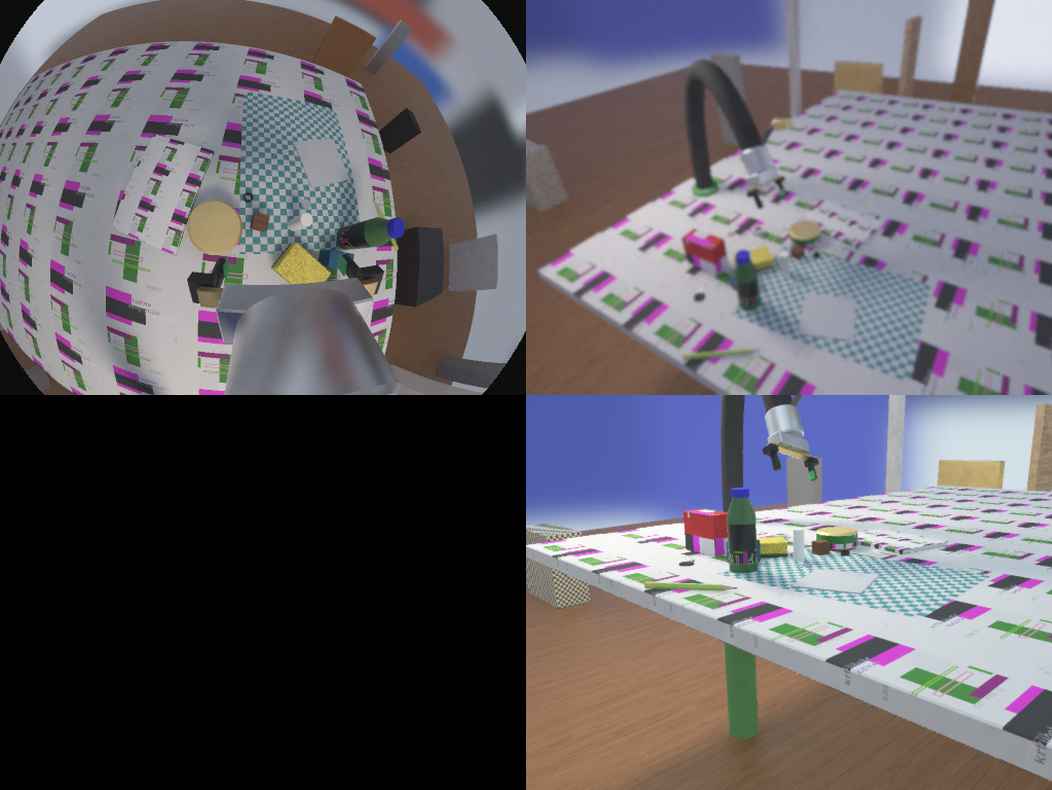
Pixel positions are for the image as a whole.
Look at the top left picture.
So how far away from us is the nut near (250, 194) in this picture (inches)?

12.6in, roughly.

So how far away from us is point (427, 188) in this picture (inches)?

58.0in, roughly.

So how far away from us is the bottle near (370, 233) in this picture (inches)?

9.7in, roughly.

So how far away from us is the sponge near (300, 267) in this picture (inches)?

10.9in, roughly.

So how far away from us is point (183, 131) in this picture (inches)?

13.2in, roughly.

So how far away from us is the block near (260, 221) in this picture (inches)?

11.4in, roughly.

